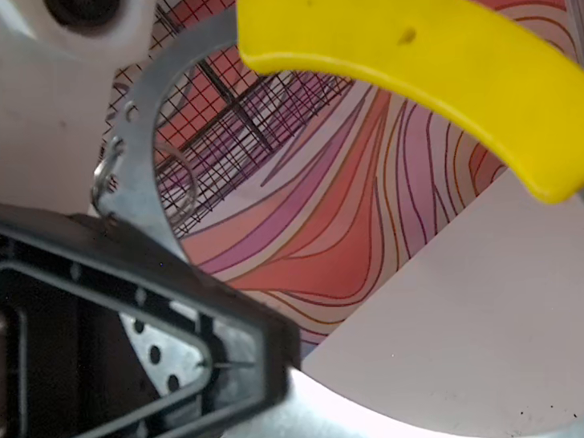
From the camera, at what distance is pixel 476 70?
0.080 meters

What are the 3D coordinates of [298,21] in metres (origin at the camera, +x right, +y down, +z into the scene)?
(0.002, -0.030, 0.099)

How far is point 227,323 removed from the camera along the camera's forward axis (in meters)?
0.111

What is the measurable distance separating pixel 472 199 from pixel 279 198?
0.280m

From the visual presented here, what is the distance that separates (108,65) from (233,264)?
0.508 metres

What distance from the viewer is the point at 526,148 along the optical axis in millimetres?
74

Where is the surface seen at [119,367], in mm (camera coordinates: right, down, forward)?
(-41, 35, 146)

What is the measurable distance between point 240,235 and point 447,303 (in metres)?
0.249

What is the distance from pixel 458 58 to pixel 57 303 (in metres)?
0.107

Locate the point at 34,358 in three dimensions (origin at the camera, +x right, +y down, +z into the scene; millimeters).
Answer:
(-55, 31, 137)

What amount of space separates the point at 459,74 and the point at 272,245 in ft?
1.973

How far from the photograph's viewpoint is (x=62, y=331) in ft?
0.468

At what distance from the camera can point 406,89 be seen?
0.086 meters

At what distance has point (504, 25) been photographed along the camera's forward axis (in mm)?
80

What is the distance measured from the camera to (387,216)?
2.339 ft

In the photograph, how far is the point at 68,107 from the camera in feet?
0.556

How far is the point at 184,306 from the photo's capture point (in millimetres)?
118
